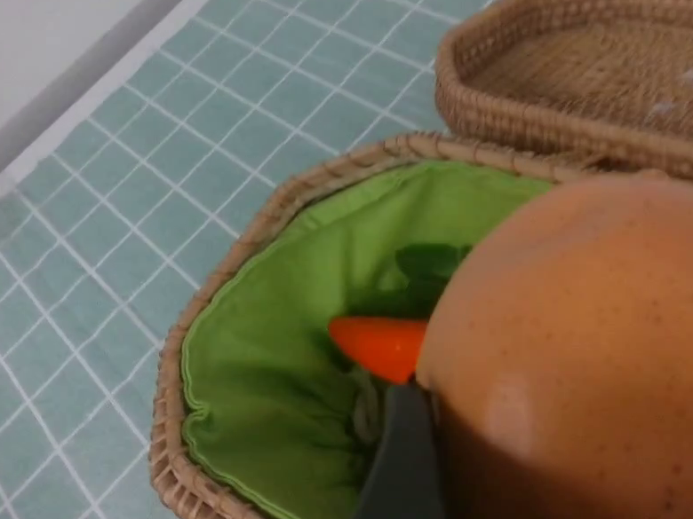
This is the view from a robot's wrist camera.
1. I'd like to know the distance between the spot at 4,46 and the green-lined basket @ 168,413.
around 59.5cm
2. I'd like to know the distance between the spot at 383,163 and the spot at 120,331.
around 28.1cm
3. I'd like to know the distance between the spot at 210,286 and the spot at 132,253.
around 28.4cm
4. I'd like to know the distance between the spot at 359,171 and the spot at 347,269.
around 4.3cm
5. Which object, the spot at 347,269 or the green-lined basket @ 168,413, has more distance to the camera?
the spot at 347,269
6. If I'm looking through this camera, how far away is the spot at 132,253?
around 56.8cm
